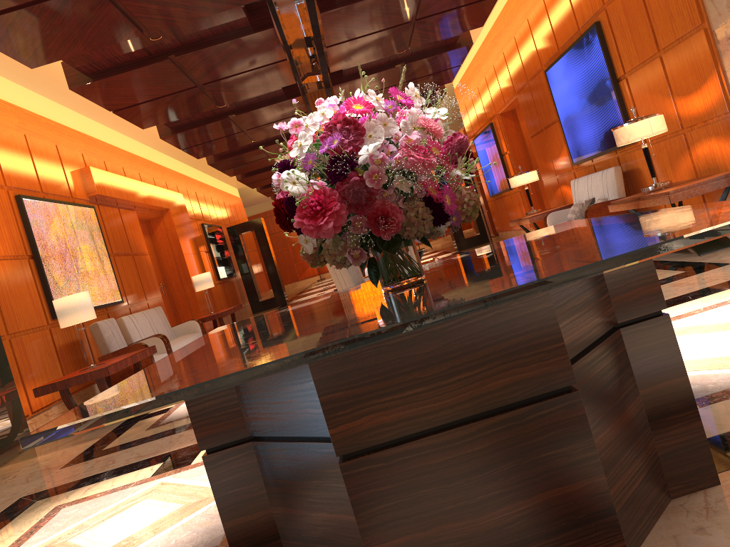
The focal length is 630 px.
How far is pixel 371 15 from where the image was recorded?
22.5 ft

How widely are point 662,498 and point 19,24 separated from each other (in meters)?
5.21

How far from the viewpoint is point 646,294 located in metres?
1.70

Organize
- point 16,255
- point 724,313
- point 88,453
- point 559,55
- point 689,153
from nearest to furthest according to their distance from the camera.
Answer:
point 724,313 < point 88,453 < point 689,153 < point 16,255 < point 559,55

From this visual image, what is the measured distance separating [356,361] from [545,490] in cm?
47

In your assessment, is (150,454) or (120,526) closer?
(120,526)

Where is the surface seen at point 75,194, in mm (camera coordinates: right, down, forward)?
(-3986, -748, 8711)

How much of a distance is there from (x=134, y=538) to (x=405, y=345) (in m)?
2.01

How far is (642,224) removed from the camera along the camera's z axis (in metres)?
1.59

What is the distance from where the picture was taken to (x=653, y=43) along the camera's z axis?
6.27 meters

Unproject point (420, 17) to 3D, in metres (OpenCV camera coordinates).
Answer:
(0.66, -2.72, 7.43)

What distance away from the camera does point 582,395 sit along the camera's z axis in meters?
1.50

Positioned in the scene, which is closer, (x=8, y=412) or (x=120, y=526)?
(x=120, y=526)

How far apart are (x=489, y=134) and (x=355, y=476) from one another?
41.8 ft

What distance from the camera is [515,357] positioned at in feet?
4.27

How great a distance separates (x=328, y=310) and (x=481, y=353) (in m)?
0.67

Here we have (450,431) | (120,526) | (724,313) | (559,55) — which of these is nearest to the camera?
(450,431)

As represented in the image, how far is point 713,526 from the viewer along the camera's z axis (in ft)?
5.02

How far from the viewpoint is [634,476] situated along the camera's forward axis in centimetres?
159

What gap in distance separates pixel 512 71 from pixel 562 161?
2.04 m

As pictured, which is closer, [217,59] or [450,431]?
[450,431]

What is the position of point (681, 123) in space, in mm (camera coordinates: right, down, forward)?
(3127, -1232, 6234)

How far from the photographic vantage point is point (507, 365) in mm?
1301
